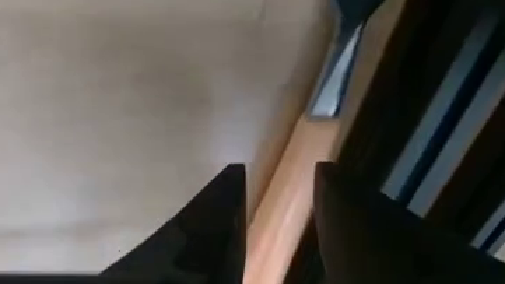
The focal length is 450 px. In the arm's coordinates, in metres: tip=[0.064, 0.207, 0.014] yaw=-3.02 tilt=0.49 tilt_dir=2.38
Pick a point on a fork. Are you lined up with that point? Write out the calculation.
Fork: pixel (344, 59)
Spot straight below the gripper: (259, 146)
Offset right in the picture ≈ 0.021 m
Offset up in the picture ≈ 0.023 m
Picture right, in the arm's axes = (cos(yaw), sin(yaw)) = (cos(-3.02), sin(-3.02)) = (-0.993, -0.121)
Picture up, in the arm's axes = (-sin(yaw), cos(yaw)) = (0.121, -0.993)
Move = offset right × picture right + offset up × picture up = 0.021 × (-0.993, -0.121) + 0.023 × (0.121, -0.993) = (-0.018, -0.025) m
Target = tip + move = (0.064, 0.207) + (-0.018, -0.025) = (0.046, 0.182) m
Length of the move = √((-0.018)² + (-0.025)²) = 0.031 m
Lined up (within 0.02 m)? 0.031 ≥ 0.02, so no
